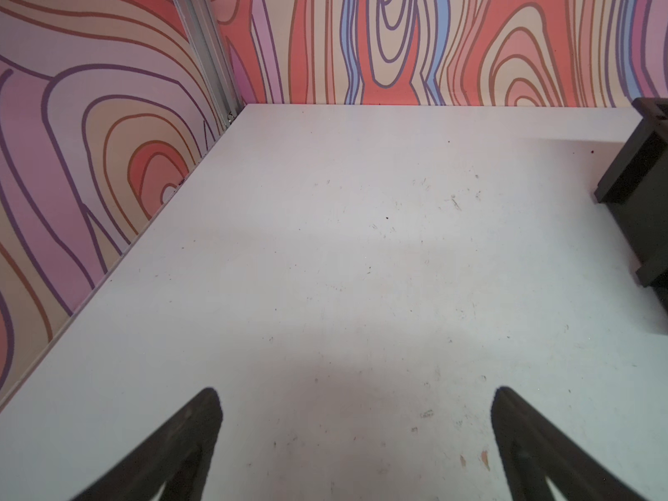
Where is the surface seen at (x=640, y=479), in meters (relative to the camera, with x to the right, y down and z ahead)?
(0.158, 0.111, 0.134)

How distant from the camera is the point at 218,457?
0.169m

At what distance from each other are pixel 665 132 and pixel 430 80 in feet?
0.990

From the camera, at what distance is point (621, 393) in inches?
6.19

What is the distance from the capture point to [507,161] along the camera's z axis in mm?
306

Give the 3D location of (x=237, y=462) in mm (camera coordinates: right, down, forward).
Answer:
(-54, 113, 166)

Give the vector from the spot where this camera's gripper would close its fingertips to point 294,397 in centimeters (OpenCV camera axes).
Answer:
(-3.1, 3.8, 8.8)

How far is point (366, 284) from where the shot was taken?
0.744 feet

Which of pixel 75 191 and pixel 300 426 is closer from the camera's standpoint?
pixel 300 426

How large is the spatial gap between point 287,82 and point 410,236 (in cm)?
35.3

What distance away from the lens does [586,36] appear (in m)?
0.345

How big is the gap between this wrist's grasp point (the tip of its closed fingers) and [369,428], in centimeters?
8.8

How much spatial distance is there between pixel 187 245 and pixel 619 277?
0.370 meters

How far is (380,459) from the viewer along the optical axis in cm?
15.6

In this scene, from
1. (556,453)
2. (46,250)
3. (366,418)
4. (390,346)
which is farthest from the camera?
(46,250)

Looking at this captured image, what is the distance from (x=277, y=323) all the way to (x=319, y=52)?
392mm

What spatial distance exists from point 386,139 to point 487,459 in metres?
0.322

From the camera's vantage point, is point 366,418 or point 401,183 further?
point 401,183

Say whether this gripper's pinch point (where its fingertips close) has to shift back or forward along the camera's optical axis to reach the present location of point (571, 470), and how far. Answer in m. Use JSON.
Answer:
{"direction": "back", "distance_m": 0.036}

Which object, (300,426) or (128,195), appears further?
(128,195)

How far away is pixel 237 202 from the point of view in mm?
311

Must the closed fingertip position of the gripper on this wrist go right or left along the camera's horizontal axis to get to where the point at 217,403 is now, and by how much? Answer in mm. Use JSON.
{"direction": "left", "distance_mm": 45}

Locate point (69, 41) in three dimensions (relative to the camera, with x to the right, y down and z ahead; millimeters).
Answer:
(-248, -185, 281)

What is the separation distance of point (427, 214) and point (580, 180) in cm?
16.9

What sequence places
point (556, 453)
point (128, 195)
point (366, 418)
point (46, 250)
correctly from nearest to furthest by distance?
point (556, 453)
point (366, 418)
point (46, 250)
point (128, 195)

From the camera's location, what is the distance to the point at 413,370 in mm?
183

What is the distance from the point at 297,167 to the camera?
0.340 m
